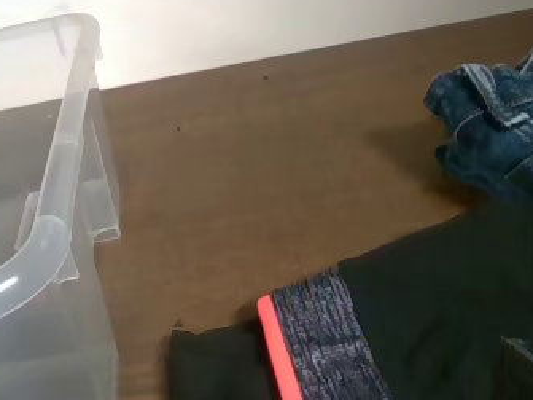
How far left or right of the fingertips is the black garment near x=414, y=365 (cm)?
right 9
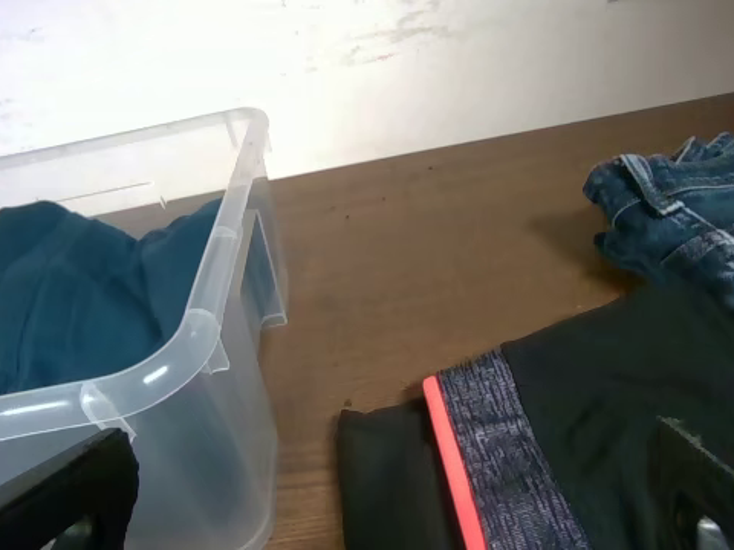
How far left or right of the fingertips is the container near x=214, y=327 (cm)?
left 5
